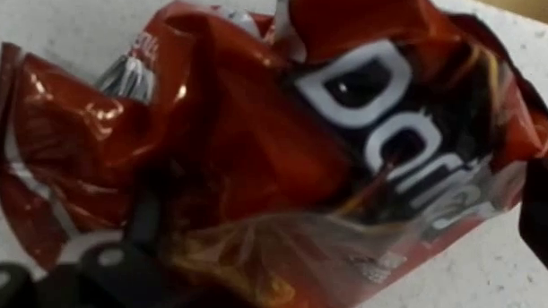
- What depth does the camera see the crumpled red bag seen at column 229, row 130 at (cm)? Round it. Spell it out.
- fourteen centimetres
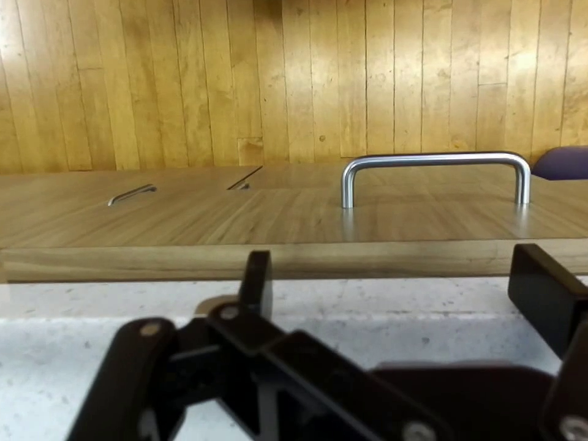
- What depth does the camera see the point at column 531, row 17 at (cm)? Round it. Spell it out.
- eighty-six centimetres
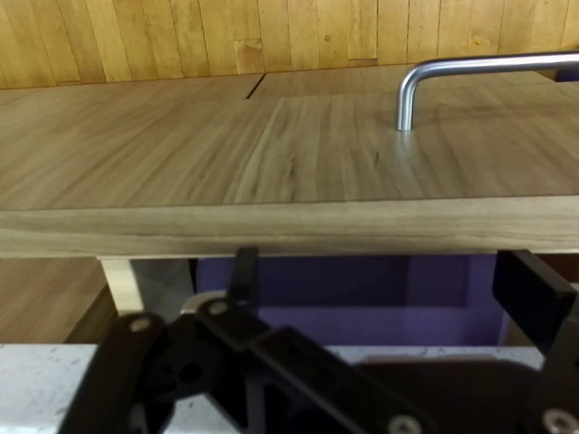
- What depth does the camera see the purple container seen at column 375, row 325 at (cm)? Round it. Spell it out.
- twenty-seven centimetres
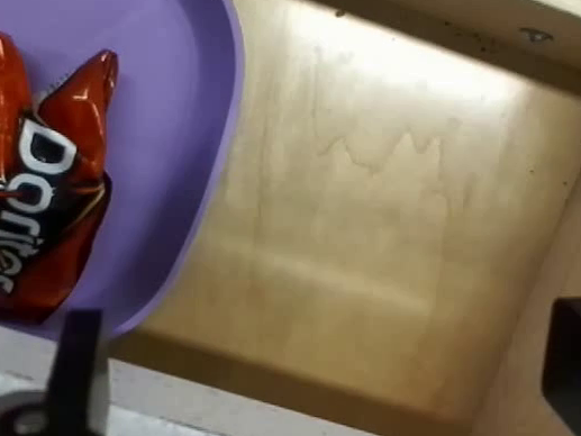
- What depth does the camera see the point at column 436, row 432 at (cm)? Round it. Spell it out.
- thirty-nine centimetres
